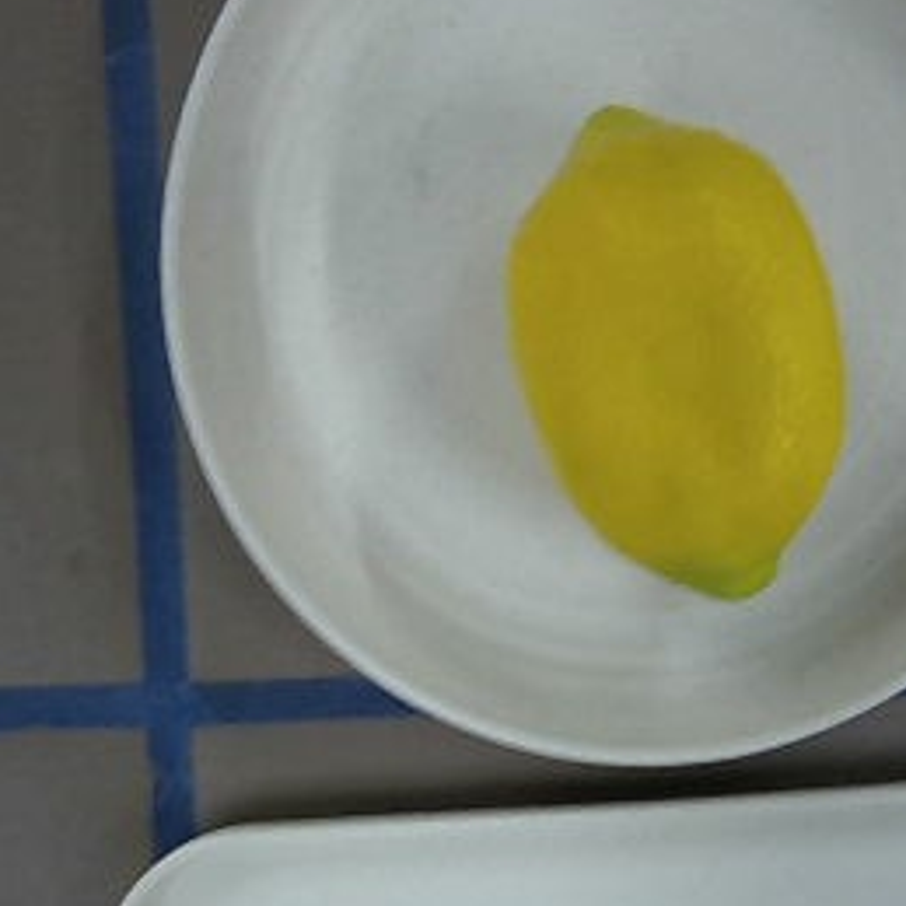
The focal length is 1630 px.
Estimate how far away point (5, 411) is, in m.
0.345
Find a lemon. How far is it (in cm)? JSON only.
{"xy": [676, 348], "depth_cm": 28.9}
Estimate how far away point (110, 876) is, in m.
0.366
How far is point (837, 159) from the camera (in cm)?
34.2
